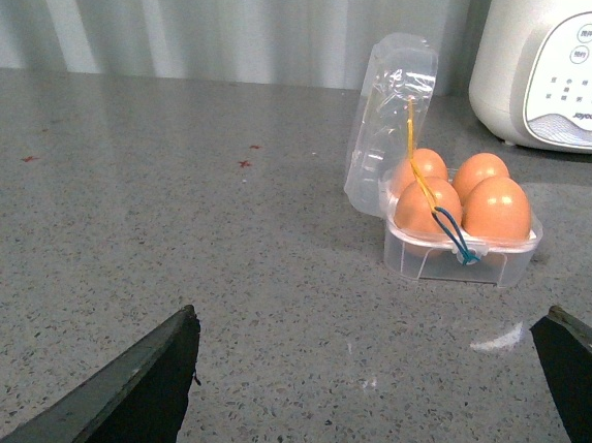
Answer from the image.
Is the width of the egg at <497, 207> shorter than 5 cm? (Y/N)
Y
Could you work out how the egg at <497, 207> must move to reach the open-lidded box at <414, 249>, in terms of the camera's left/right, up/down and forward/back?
Left: 5.0 cm / down: 2.6 cm / forward: 0.5 cm
